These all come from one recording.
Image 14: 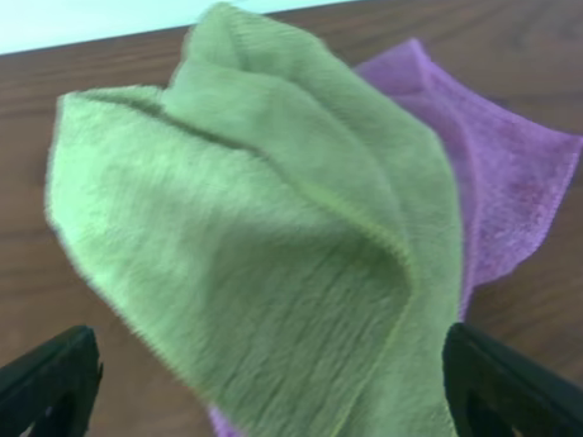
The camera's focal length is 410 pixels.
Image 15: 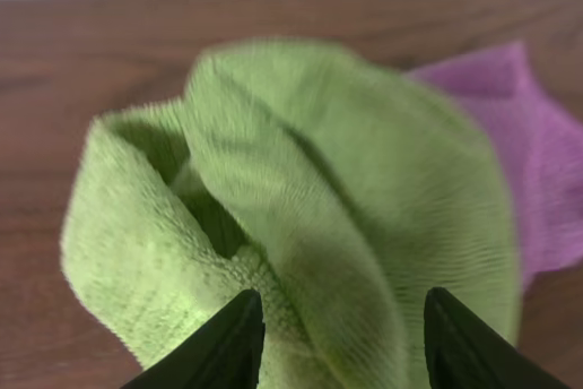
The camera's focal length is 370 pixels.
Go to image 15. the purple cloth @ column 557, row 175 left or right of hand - right
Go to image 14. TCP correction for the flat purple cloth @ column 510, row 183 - right 11.7 cm; up 0.0 cm
